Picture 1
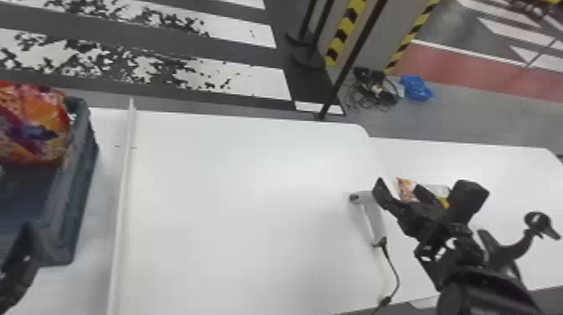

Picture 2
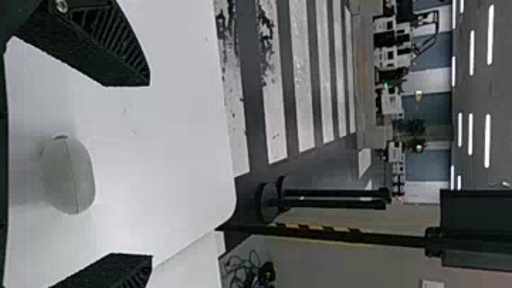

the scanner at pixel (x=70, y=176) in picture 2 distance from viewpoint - 24 centimeters
